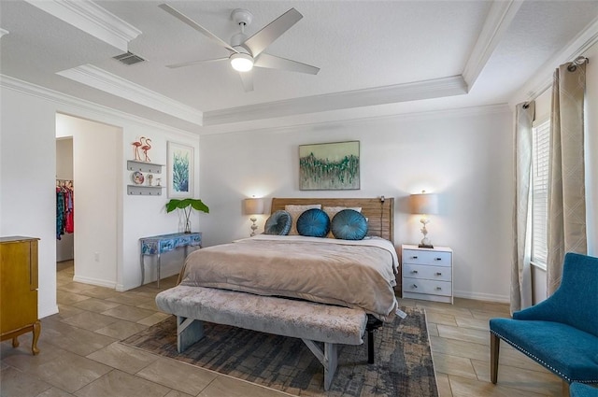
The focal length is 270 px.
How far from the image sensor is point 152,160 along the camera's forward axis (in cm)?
447

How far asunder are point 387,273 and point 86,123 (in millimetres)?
5051

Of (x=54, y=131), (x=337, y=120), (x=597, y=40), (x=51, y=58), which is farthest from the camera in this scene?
(x=337, y=120)

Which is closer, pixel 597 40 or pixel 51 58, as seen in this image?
pixel 597 40

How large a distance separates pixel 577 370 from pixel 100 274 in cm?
540

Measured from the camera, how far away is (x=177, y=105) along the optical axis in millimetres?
4125

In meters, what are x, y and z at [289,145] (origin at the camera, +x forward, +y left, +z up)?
(4.70, 0.17, 0.94)

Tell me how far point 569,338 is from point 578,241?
83 cm

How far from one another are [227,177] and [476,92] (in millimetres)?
4151

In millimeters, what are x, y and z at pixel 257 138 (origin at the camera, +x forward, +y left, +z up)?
(4930, 771, 1109)

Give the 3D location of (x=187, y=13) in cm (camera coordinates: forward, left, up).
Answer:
(214, 90, 149)

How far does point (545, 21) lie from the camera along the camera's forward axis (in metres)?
1.85

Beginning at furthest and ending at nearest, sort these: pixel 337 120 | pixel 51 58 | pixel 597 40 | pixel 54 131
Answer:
pixel 337 120, pixel 54 131, pixel 51 58, pixel 597 40

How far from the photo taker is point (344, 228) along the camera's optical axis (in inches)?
146

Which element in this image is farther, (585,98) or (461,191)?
(461,191)

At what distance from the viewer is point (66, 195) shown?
4.95 m

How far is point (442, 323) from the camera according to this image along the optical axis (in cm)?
290

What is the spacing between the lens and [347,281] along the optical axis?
85.0 inches

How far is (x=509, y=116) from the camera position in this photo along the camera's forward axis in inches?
138

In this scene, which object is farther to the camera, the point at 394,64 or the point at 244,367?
the point at 394,64

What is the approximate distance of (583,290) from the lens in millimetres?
1778

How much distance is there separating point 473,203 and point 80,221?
606 cm

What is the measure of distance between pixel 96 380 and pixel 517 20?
4.01m
